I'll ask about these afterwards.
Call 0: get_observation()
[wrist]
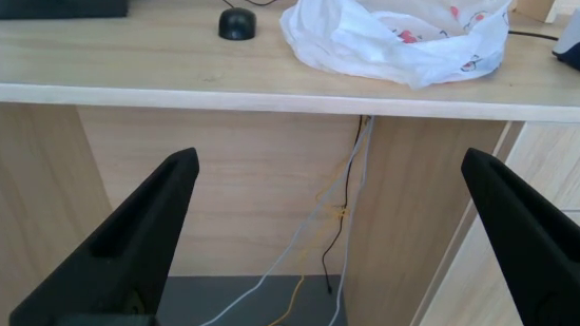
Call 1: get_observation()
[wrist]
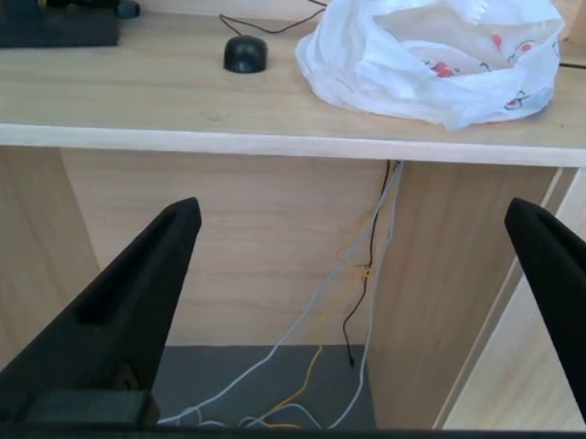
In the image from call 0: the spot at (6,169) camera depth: 0.692 m
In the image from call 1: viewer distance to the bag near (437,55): 0.550 m
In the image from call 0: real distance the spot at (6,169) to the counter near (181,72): 0.529 m
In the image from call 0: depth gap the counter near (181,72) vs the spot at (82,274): 0.316 m
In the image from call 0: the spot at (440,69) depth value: 0.325 m
